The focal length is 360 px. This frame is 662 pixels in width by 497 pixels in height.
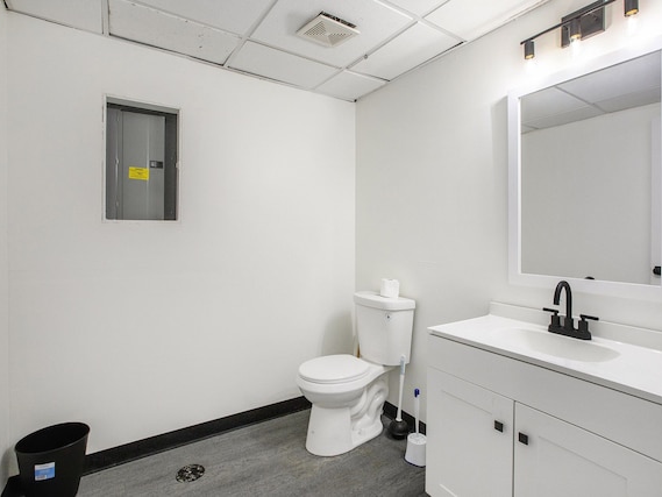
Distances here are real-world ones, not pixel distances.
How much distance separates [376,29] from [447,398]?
6.16ft

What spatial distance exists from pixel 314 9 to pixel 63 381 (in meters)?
2.30

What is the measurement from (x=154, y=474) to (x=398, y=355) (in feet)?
5.02

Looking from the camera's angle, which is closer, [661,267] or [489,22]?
[661,267]

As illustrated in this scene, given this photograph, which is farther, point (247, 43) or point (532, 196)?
point (247, 43)

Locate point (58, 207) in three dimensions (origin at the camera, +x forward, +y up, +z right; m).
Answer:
(1.96, 0.21, -1.42)

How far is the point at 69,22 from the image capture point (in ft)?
6.33

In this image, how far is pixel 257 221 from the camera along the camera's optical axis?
256 centimetres

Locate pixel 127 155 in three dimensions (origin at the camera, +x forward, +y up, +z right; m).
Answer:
(2.23, 0.56, -1.22)

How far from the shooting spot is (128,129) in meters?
2.23

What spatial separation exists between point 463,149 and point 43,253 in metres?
2.33

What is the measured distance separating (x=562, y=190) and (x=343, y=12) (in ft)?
4.45

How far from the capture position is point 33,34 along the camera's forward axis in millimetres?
1886

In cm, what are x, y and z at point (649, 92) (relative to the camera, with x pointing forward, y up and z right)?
(137, 60, 124)

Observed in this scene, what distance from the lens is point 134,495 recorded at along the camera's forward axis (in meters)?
1.85

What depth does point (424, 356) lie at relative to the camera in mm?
2334

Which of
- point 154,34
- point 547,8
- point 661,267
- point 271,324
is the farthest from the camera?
point 271,324

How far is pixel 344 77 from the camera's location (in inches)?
99.0

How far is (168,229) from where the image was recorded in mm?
2255

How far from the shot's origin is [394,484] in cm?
188

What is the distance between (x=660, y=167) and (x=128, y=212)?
2.62m

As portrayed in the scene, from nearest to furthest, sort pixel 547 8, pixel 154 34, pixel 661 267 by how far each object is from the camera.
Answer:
pixel 661 267
pixel 547 8
pixel 154 34

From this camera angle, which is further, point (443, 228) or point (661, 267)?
point (443, 228)
